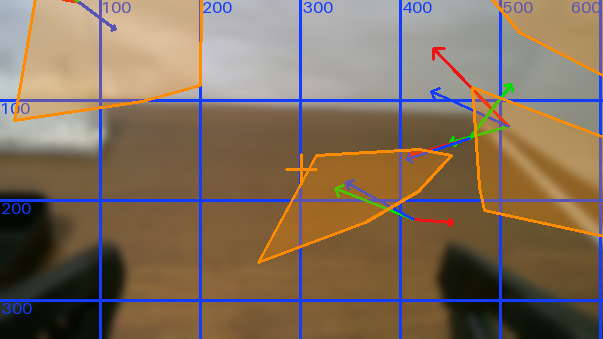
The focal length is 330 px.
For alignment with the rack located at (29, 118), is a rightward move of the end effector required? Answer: no
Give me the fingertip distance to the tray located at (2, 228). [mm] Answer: 342 mm
